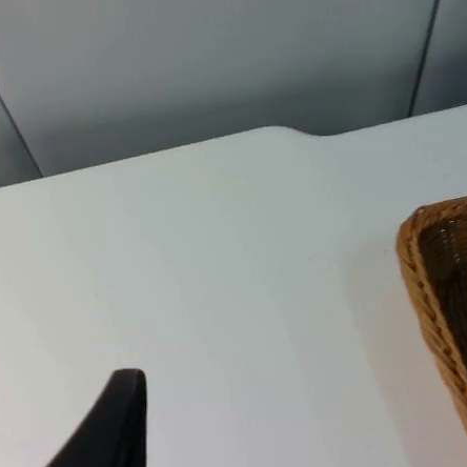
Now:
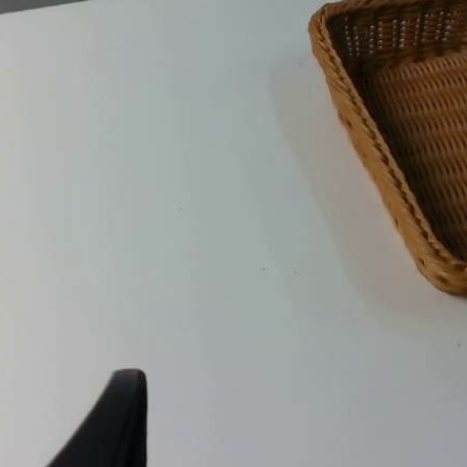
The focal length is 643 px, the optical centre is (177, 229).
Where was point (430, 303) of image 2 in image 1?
out of view
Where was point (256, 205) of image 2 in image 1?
out of view
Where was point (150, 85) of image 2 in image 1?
[209, 282]
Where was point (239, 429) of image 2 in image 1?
out of view
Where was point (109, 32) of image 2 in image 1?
[162, 201]
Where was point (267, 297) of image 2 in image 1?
out of view
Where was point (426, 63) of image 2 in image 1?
out of view
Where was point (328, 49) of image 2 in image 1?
[421, 284]
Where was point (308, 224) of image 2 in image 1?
out of view
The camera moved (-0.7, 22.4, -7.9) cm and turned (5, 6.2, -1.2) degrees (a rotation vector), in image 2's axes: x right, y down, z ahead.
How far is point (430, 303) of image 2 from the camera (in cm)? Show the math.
In image 1: out of view, so can't triangulate
Estimated depth ≈ 45.3 cm
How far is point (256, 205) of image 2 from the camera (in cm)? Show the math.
In image 1: out of view, so can't triangulate
Estimated depth ≈ 51.3 cm
